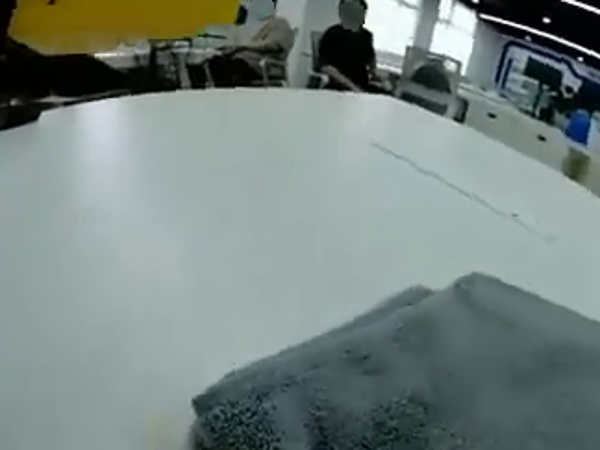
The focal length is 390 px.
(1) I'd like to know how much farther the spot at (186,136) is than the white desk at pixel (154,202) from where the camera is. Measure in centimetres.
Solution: 18.5 cm farther.
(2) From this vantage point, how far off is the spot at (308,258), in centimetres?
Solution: About 27.0 cm from the camera.
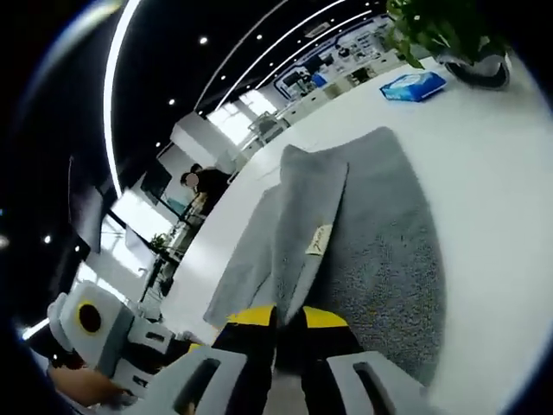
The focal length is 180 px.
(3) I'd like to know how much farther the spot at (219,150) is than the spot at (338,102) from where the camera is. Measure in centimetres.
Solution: 333.6 cm farther.
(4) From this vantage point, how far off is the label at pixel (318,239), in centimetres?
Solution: About 17.6 cm from the camera.
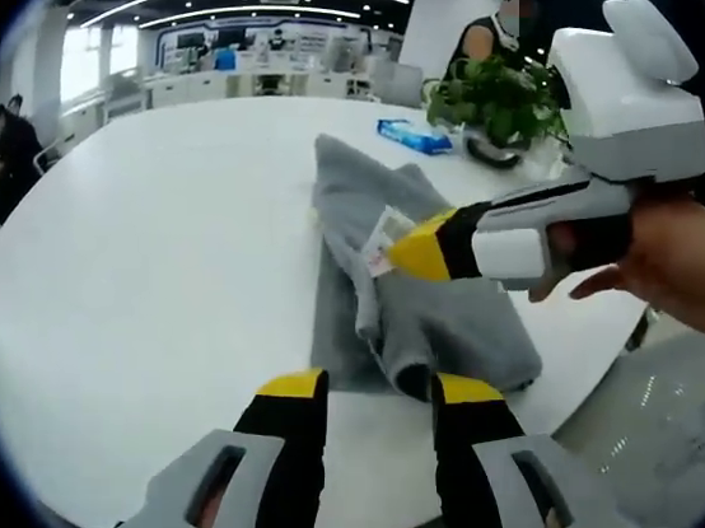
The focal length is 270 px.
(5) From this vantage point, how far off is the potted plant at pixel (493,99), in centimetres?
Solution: About 47.2 cm from the camera.
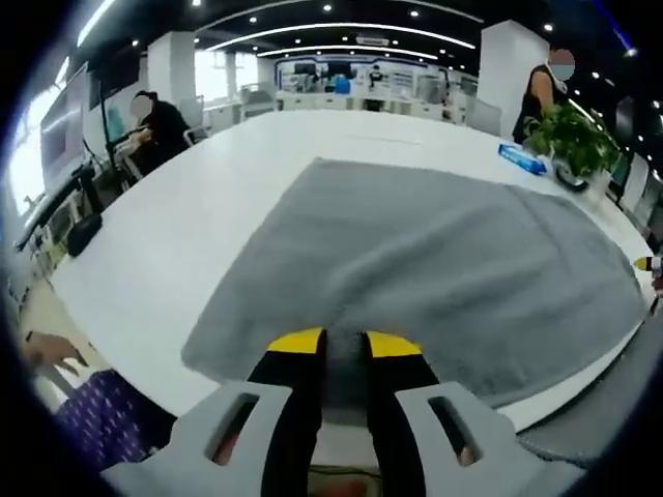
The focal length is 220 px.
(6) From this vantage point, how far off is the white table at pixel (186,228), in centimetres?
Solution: About 20.8 cm from the camera.
